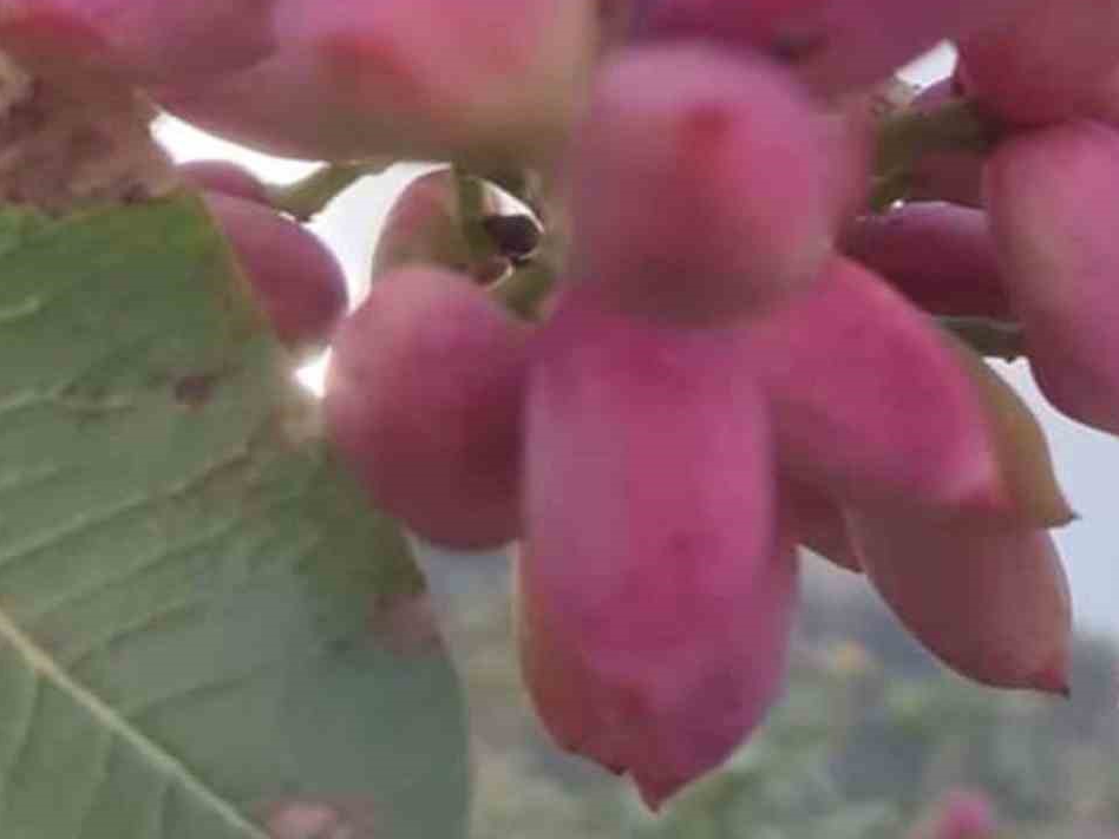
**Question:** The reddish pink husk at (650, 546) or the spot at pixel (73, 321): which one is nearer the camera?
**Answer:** The reddish pink husk at (650, 546)

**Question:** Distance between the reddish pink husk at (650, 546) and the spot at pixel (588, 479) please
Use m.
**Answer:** ~0.004 m

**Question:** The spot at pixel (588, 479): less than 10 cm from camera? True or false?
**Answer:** False

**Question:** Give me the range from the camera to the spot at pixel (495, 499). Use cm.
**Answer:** ~21.5 cm

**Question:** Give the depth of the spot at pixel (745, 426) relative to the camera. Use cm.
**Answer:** ~20.2 cm

